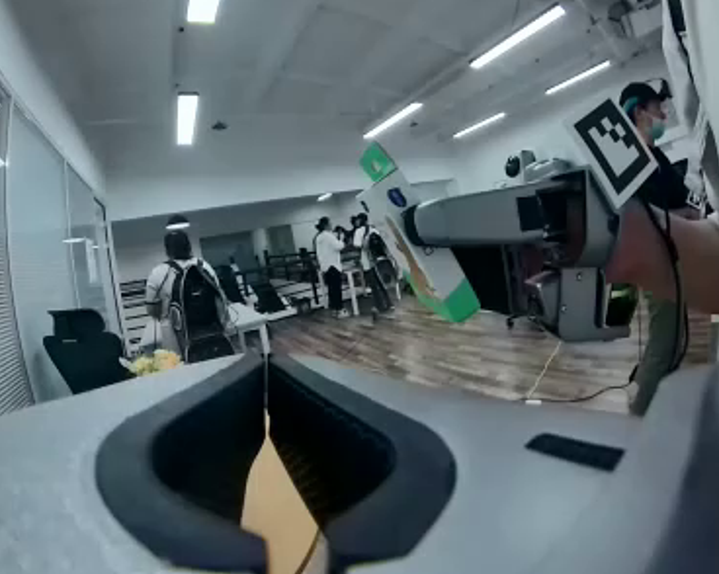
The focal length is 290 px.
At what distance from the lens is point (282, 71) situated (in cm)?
315.7

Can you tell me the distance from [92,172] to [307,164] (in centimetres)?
359.6

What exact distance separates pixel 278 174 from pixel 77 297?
379.3 cm

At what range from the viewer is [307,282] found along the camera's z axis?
561.7cm

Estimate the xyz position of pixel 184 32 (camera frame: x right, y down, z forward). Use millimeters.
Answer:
(-1620, -2555, 1875)

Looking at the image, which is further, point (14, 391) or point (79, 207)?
point (79, 207)

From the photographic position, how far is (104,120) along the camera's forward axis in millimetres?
2483

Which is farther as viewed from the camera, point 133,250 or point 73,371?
point 133,250

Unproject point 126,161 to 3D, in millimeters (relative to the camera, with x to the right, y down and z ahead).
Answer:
(-3456, -1801, 3206)

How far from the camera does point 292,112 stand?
4382 mm

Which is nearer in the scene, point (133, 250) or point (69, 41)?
point (69, 41)

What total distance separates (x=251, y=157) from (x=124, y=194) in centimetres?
221.7

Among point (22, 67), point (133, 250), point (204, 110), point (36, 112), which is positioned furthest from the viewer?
point (133, 250)

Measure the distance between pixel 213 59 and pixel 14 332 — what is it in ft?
11.237

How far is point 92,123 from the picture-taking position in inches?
90.10

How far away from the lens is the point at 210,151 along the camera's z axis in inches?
155.54

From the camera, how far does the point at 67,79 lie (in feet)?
4.486

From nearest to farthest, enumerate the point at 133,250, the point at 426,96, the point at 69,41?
the point at 69,41, the point at 133,250, the point at 426,96

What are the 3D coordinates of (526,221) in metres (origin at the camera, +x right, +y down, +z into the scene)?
(0.093, -0.031, 0.160)

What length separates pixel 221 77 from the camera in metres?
2.850

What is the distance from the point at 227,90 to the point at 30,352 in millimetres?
3910

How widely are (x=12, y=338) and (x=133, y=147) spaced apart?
3847mm

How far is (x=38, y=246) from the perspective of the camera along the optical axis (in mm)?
1120
